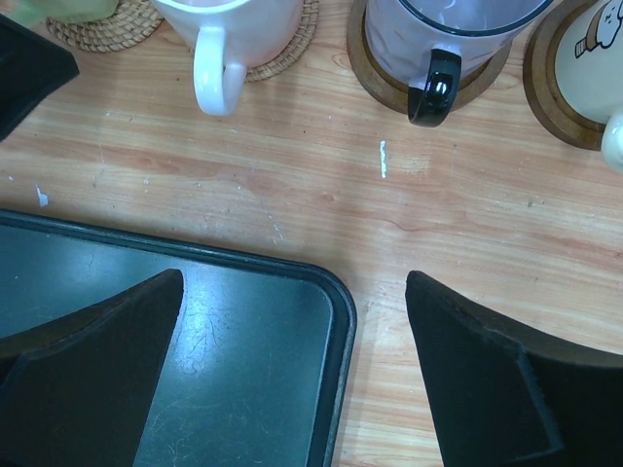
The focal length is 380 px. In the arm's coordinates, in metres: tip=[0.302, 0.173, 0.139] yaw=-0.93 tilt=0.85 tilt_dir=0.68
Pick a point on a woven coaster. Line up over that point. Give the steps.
Woven coaster: pixel (134, 18)
Where the gripper would land: (306, 256)
Error right in the picture ~ -0.122 m
Error up in the picture ~ 0.167 m
Picture right, in the arm's axes = (cos(yaw), sin(yaw)) = (cos(-0.93), sin(-0.93)) = (0.598, -0.802)
Picture up, in the arm's axes = (-sin(yaw), cos(yaw)) = (0.802, 0.598)
Move = error right * picture right + error up * picture up = -0.122 * (0.598, -0.802) + 0.167 * (0.802, 0.598) = (0.061, 0.198) m
Target = tip + move = (0.302, 0.173) + (0.061, 0.198) = (0.363, 0.371) m
Length of the move = sqrt(0.061**2 + 0.198**2) = 0.207 m
Lined up to begin with (within 0.02 m)? 0.207 >= 0.02, so no
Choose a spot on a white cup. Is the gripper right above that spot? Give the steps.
White cup: pixel (235, 36)
Where the gripper would land: (306, 256)
Error right in the picture ~ -0.035 m
Error up in the picture ~ 0.121 m
Picture right, in the arm's axes = (cos(yaw), sin(yaw)) = (cos(-0.93), sin(-0.93)) = (0.598, -0.802)
Picture up, in the arm's axes = (-sin(yaw), cos(yaw)) = (0.802, 0.598)
Move = error right * picture right + error up * picture up = -0.035 * (0.598, -0.802) + 0.121 * (0.802, 0.598) = (0.076, 0.100) m
Target = tip + move = (0.302, 0.173) + (0.076, 0.100) = (0.378, 0.273) m
Length of the move = sqrt(0.076**2 + 0.100**2) = 0.126 m
Lined up (within 0.02 m)? 0.126 >= 0.02, so no
